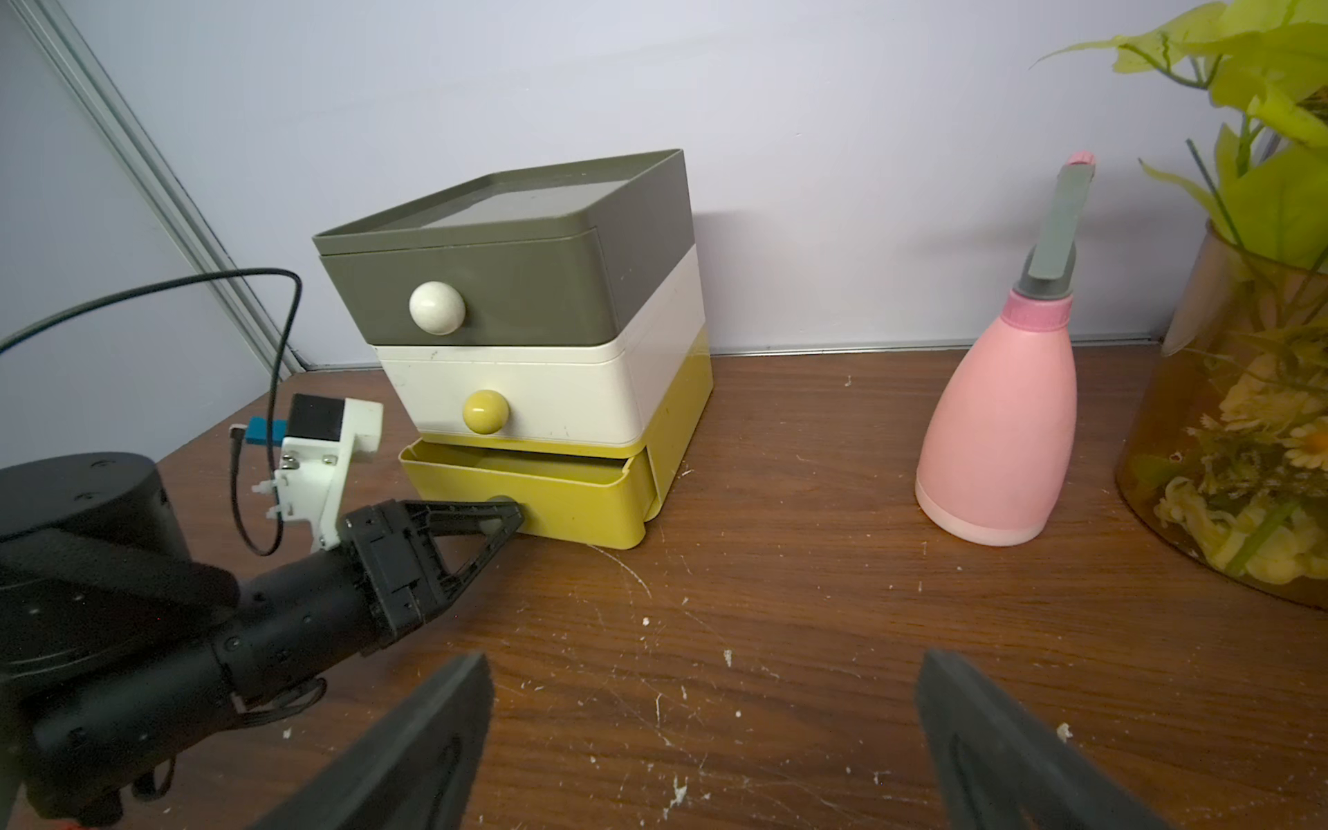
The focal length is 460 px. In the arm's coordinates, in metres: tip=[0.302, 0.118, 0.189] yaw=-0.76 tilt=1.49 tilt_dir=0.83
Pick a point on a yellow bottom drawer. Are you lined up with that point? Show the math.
Yellow bottom drawer: pixel (575, 514)
Where the gripper would land, going straight down: below the image
Error right in the image ~ -0.108 m
Error up in the image ~ 0.201 m
Image right, in the arm's axes = (cos(yaw), sin(yaw)) = (cos(-0.76), sin(-0.76)) = (0.725, -0.689)
Image up, in the arm's axes = (-sin(yaw), cos(yaw)) = (0.689, 0.725)
Move = error right * image right + error up * image up = -0.108 * (0.725, -0.689) + 0.201 * (0.689, 0.725) = (0.060, 0.220) m
Goal = tip + move = (0.302, 0.118) + (0.060, 0.220) = (0.362, 0.338) m
Distance to move = sqrt(0.060**2 + 0.220**2) = 0.228 m
Lined up (within 0.02 m)? 0.228 >= 0.02, so no
